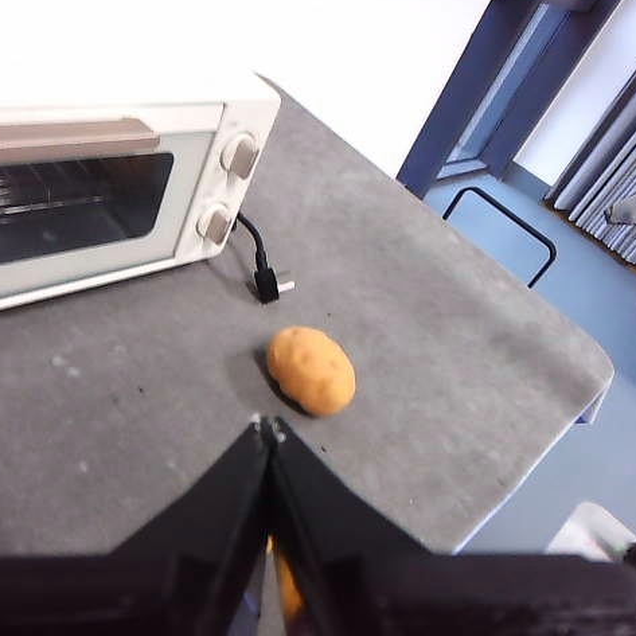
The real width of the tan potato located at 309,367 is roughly 0.089 meters.
